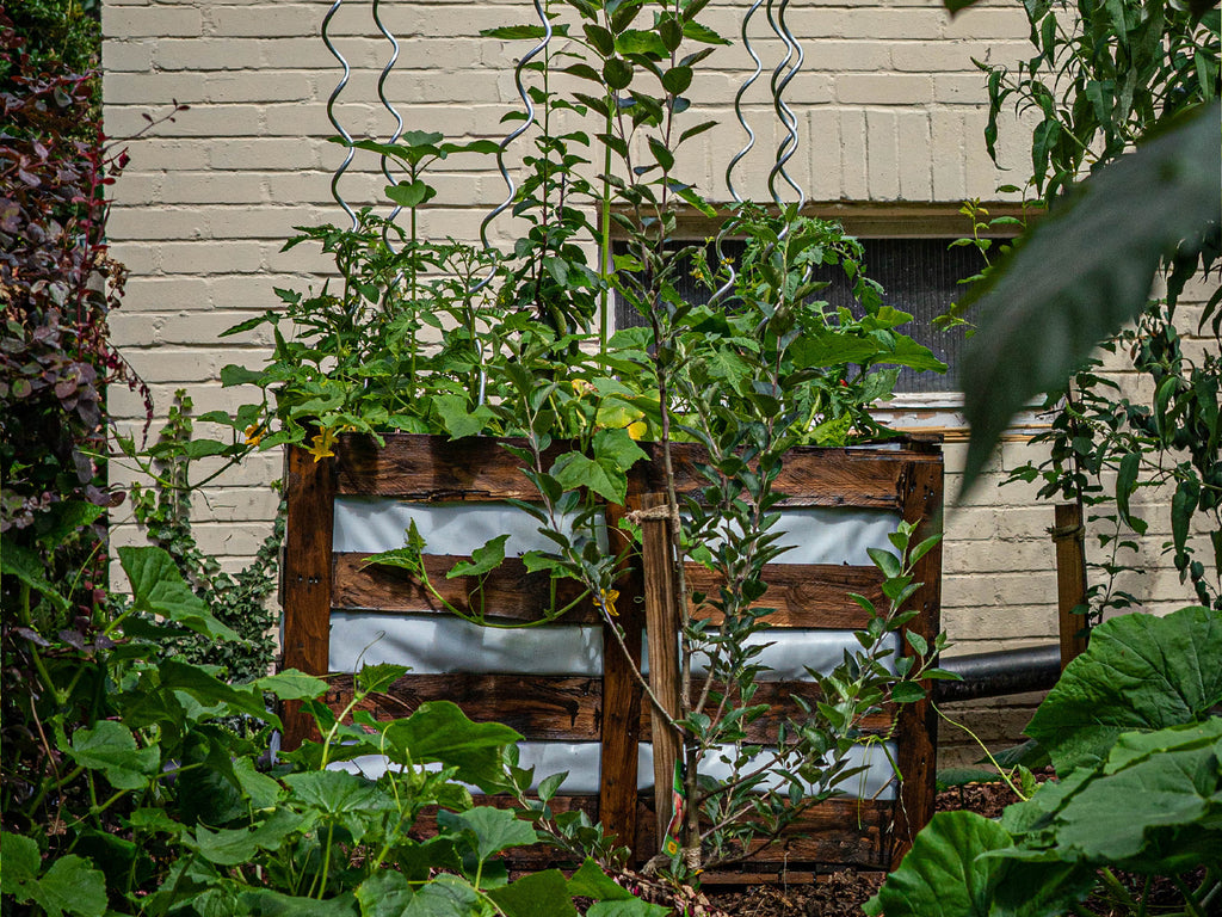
Would the wooden stake at pixel <662, 653> go between two walls 0.27 feet apart? (Y/N) Y
Please tell me the depth of the reclaimed wood plank at pixel <929, 628> as seen from the camera. Use feet. Roughly is fine. ~10 feet
